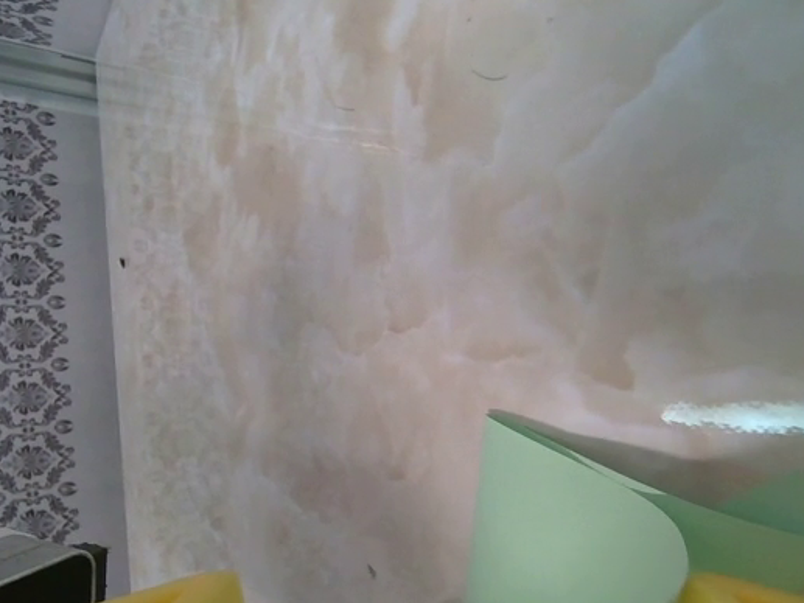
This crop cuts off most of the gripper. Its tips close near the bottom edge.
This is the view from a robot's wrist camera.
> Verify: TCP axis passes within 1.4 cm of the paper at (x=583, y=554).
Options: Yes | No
No
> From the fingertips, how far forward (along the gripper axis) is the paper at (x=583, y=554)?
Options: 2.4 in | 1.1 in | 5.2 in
1.1 in
